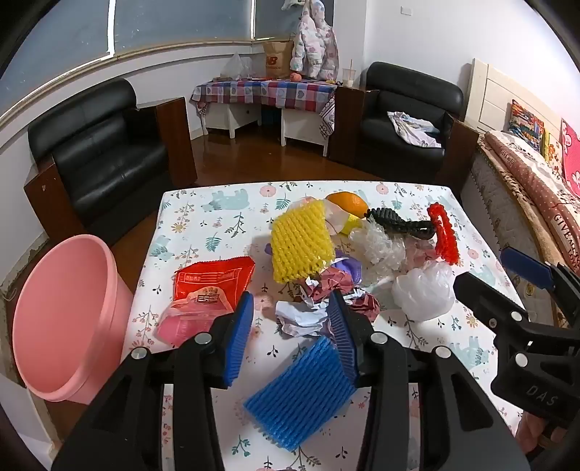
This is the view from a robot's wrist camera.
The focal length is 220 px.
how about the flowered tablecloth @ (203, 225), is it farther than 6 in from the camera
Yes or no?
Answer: yes
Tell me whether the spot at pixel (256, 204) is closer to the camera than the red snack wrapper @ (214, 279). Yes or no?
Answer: no
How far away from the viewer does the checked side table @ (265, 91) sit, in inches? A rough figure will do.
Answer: around 52 in
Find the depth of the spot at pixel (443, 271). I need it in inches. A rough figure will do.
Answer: around 7 in
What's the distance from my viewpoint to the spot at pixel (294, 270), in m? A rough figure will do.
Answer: around 0.17 m
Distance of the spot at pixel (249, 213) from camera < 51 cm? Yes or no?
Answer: yes
